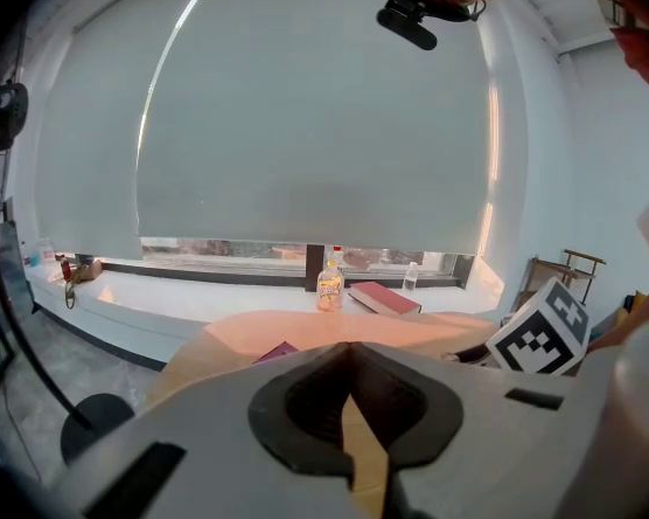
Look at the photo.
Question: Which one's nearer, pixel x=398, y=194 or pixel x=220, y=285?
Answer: Closer: pixel x=398, y=194

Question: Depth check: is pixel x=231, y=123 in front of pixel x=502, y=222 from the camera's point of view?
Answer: yep

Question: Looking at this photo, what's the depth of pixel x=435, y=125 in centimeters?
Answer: Close to 58.4 cm.

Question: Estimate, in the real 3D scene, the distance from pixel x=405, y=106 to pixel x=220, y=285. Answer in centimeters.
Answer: Approximately 116.8 cm.

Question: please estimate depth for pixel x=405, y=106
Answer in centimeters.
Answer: Maybe 55.6 cm.

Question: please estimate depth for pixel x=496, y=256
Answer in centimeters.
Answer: Roughly 69.5 cm from the viewpoint.

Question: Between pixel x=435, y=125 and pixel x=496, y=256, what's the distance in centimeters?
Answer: The distance is about 74.8 cm.

